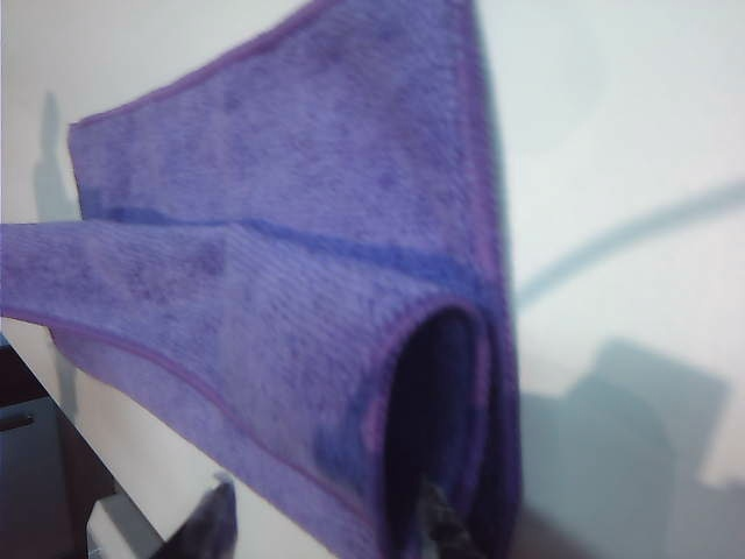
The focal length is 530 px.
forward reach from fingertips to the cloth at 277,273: 6.6 centimeters
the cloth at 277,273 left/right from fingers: Left 2.1 centimeters
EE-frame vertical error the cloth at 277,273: Up 0.4 centimeters
